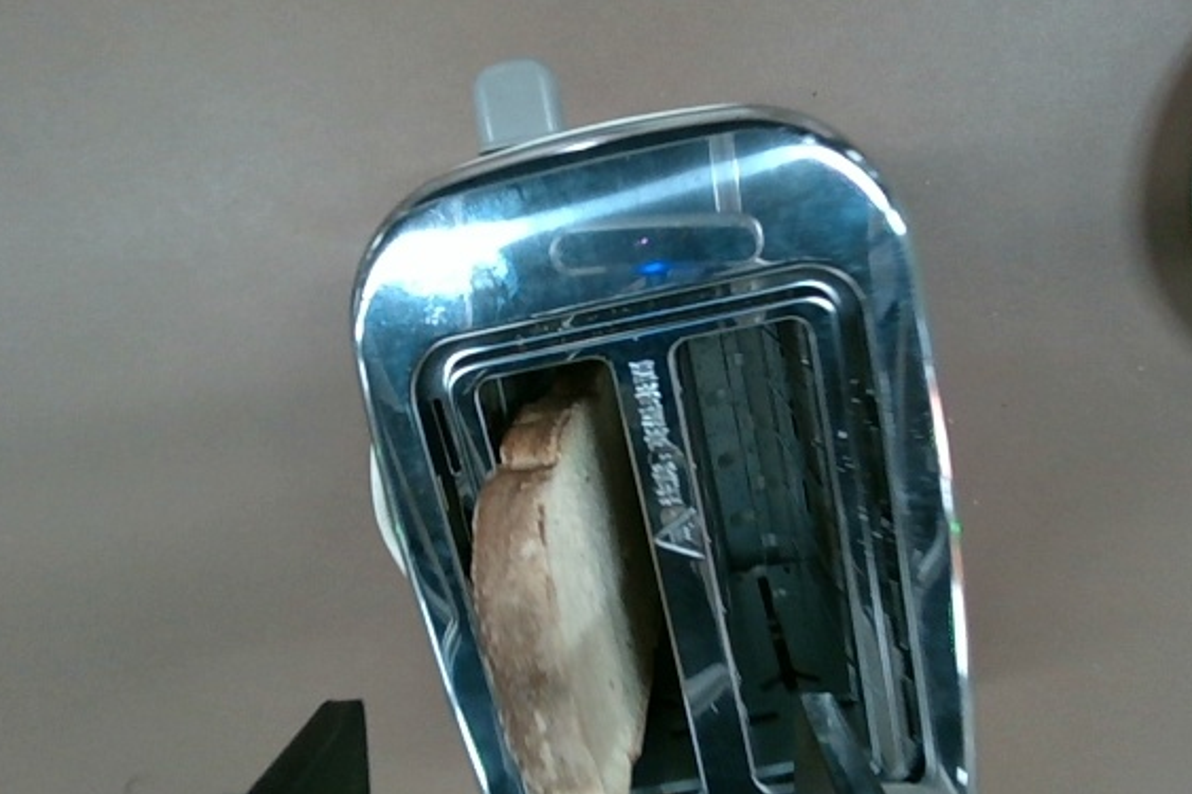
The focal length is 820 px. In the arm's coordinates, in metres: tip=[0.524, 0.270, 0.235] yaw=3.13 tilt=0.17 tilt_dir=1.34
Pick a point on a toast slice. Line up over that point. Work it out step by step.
Toast slice: pixel (566, 627)
Where the gripper would land: (600, 616)
Gap right in the picture ~ -0.006 m
Gap up in the picture ~ 0.006 m
Picture right, in the arm's axes = (cos(yaw), sin(yaw)) = (cos(3.13), sin(3.13)) = (-1.000, 0.012)
Picture up, in the arm's axes = (-sin(yaw), cos(yaw)) = (-0.012, -1.000)
Move = gap right * picture right + gap up * picture up = -0.006 * (-1.000, 0.012) + 0.006 * (-0.012, -1.000) = (0.006, -0.006) m
Goal = tip + move = (0.524, 0.270) + (0.006, -0.006) = (0.530, 0.264) m
Length of the move = sqrt(0.006**2 + (-0.006)**2) = 0.008 m
Lined up already (within 0.02 m)? 0.008 < 0.02, so yes
